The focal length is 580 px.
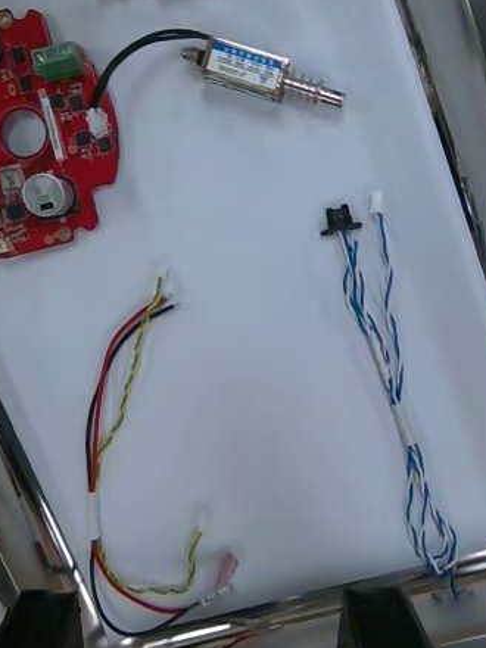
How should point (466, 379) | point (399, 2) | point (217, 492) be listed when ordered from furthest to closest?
point (217, 492), point (466, 379), point (399, 2)

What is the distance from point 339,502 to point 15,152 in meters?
0.197

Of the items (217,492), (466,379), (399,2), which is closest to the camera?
(399,2)

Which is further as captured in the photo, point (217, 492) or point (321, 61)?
point (217, 492)

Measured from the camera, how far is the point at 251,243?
0.230 metres

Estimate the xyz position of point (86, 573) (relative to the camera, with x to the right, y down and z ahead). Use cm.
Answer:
(-7.4, 11.9, 27.2)

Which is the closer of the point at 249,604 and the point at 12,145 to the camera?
the point at 12,145

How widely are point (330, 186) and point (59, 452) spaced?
0.541 feet

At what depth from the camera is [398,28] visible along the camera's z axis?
209 mm

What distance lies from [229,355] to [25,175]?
0.357 feet

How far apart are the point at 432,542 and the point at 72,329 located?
0.583 feet

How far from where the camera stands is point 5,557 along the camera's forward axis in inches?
9.54

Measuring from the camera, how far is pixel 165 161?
0.226 m

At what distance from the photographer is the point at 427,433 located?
9.44 inches

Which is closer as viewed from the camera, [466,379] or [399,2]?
[399,2]

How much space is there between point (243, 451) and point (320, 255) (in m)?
0.089

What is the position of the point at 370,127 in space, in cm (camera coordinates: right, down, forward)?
(4.7, -7.3, 21.7)

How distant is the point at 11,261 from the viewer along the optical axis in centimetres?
24.3

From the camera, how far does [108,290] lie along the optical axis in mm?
240

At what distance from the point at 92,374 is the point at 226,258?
0.078m

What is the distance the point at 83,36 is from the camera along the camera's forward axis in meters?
0.220

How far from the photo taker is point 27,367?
253 millimetres

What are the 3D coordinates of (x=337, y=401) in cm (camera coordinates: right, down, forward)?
(3.9, 3.2, 24.0)
